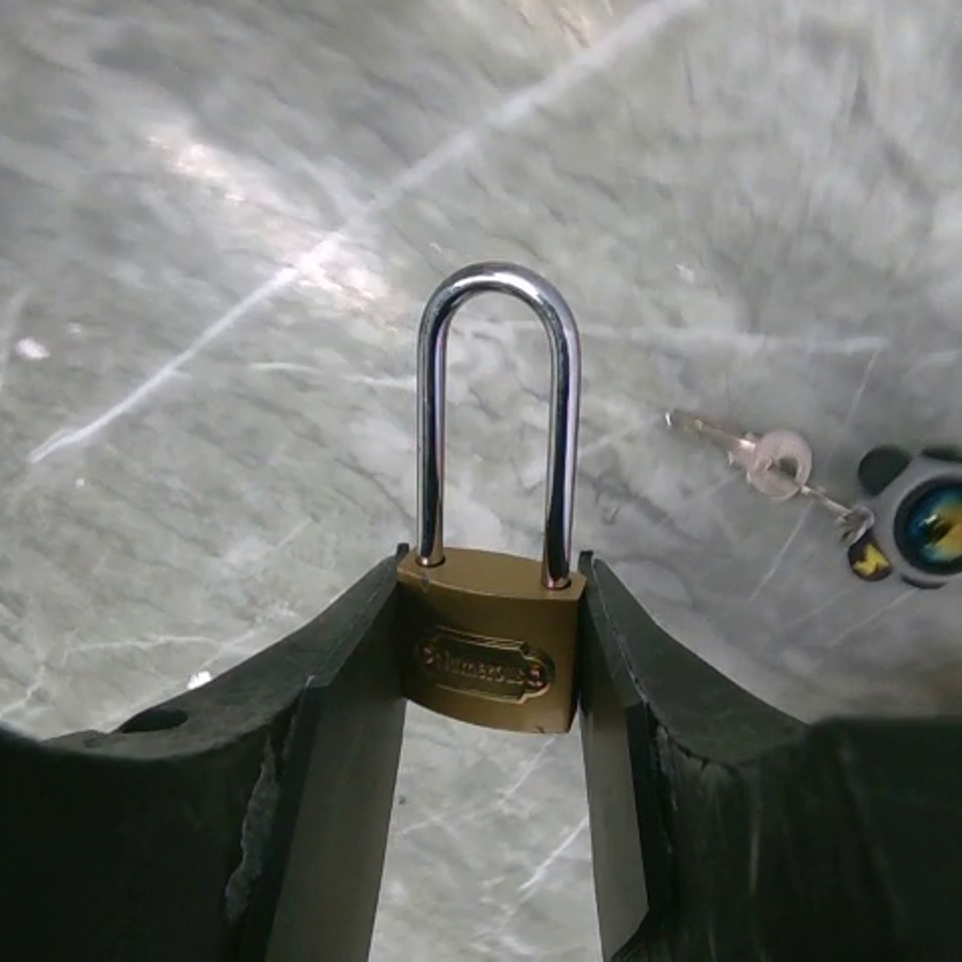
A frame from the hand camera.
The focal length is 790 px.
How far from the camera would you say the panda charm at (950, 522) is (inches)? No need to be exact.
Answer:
roughly 6 in
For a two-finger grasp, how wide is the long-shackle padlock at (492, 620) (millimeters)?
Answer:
roughly 25 mm
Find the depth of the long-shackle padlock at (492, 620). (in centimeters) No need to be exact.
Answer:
roughly 12 cm
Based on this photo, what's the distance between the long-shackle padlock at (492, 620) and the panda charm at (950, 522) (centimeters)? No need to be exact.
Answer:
roughly 10 cm
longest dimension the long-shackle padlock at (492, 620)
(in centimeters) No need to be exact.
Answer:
roughly 7 cm
